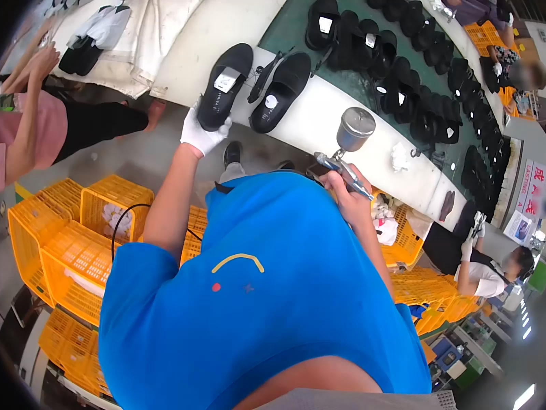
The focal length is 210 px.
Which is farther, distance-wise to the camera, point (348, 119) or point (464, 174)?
point (464, 174)

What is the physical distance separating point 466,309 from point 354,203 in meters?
3.16

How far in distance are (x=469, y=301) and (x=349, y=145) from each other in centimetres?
308.7

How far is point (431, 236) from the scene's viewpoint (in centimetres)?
103.8

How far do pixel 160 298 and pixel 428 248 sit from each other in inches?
57.58

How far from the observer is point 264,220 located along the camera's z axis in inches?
11.22

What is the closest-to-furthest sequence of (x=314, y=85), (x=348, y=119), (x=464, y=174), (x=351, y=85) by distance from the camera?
(x=348, y=119) < (x=314, y=85) < (x=351, y=85) < (x=464, y=174)

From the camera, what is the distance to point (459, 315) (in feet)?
5.28

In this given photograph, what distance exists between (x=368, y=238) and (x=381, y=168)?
1.442 ft

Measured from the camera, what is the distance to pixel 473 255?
0.76 metres

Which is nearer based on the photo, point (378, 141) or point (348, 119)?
point (348, 119)

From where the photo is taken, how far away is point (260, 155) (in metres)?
1.31

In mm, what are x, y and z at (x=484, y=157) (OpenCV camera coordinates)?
(1441, -323, 841)

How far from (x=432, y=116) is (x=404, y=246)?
91.5cm

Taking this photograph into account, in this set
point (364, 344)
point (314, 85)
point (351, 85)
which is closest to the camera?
point (364, 344)

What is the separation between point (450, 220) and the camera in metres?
0.87

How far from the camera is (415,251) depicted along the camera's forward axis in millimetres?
1118

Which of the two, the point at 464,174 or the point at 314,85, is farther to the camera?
the point at 464,174

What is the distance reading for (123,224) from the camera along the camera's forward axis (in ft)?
3.64

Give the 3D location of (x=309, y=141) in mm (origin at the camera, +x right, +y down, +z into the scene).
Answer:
(106, -189, 598)

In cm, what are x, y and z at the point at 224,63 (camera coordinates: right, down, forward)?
(-12.5, -33.9, 41.3)

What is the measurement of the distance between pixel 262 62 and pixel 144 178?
132.3 cm

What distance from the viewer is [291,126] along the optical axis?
57.8 centimetres
